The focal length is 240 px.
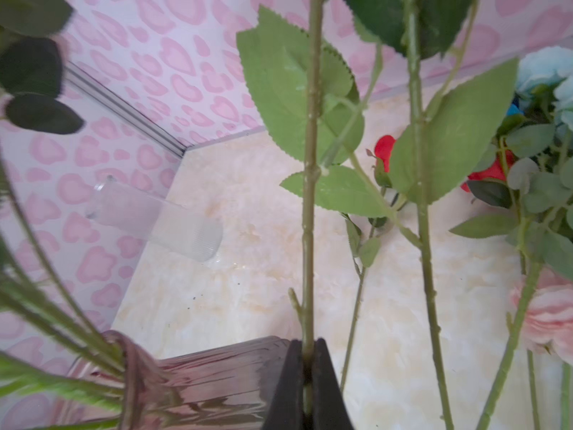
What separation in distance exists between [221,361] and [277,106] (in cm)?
21.8

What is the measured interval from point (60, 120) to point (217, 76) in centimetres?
39.0

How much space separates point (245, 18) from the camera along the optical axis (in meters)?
0.389

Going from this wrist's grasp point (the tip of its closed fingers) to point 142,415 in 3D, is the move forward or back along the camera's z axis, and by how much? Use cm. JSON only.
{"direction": "forward", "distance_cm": 5.5}

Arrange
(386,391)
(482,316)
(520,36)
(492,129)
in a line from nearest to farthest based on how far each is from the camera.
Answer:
(492,129) < (482,316) < (386,391) < (520,36)

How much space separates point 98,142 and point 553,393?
0.916 meters

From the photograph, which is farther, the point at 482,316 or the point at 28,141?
the point at 28,141

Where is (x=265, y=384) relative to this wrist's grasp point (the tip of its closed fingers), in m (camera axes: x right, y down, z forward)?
(-0.026, 0.104, 0.143)

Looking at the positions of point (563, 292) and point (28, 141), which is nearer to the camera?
point (563, 292)

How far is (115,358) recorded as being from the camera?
0.543ft

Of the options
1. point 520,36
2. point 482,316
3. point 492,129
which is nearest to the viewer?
point 492,129

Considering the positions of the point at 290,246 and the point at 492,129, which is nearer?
the point at 492,129

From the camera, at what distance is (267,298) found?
375 mm

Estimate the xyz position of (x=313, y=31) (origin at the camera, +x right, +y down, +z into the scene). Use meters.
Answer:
(0.008, -0.053, 0.073)

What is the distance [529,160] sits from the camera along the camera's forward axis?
0.204 meters

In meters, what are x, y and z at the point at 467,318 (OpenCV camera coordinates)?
(0.180, 0.096, 0.224)

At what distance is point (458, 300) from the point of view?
0.767ft

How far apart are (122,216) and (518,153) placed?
49.7cm

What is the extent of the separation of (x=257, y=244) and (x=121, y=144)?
0.545 metres

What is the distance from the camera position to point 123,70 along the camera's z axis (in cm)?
57.8

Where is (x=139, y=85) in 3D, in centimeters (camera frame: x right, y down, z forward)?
(-35.0, -29.3, 60.9)

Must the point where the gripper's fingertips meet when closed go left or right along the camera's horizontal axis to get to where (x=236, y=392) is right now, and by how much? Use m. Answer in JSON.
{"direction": "left", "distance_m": 0.049}

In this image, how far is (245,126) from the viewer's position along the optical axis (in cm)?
63.2

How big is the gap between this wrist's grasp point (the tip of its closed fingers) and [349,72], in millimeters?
97

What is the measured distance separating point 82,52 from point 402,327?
793 mm

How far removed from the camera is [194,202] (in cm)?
61.5

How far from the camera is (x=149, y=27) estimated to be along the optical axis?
1.503ft
